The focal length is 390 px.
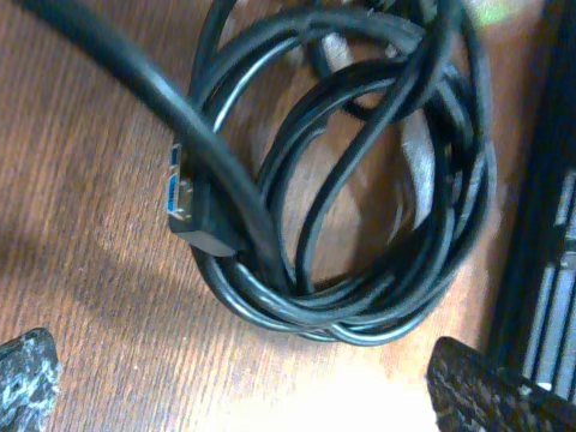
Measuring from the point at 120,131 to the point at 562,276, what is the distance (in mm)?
223

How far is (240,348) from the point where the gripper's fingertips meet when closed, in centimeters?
5.2

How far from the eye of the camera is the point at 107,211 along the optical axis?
0.379 ft

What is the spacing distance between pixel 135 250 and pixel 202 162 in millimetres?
64

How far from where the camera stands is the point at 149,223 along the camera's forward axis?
122 millimetres

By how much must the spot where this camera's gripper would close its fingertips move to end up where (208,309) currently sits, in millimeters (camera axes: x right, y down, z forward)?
(-18, -1, 41)

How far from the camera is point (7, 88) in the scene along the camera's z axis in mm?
99

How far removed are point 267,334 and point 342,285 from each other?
0.035m

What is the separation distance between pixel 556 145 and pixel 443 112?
10.6cm

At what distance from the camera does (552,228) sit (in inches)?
8.17

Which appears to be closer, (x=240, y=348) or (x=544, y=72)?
(x=240, y=348)

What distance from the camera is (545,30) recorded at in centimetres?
22.0

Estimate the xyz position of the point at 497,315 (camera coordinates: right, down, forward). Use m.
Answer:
(0.112, 0.053, 0.220)

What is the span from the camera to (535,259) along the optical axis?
0.691 ft

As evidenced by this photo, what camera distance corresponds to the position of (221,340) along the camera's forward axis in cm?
13.9

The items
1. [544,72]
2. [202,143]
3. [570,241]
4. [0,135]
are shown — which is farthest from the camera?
[544,72]

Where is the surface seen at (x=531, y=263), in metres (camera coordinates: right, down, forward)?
(0.124, 0.024, 0.212)

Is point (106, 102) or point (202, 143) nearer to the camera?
point (202, 143)

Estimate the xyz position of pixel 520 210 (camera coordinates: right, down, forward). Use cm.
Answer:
(12.4, -0.3, 22.2)

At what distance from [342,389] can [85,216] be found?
0.417ft

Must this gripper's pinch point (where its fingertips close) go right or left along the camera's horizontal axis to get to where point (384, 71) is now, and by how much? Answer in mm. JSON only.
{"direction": "right", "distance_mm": 40}

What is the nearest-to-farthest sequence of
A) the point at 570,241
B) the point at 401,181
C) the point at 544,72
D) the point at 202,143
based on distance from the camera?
1. the point at 202,143
2. the point at 401,181
3. the point at 570,241
4. the point at 544,72

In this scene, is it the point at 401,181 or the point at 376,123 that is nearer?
the point at 376,123

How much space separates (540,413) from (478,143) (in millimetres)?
103

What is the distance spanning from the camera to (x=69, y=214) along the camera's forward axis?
11.0 centimetres

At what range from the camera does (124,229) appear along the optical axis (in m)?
0.119

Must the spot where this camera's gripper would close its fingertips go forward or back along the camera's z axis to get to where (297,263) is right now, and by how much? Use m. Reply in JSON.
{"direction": "forward", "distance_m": 0.034}
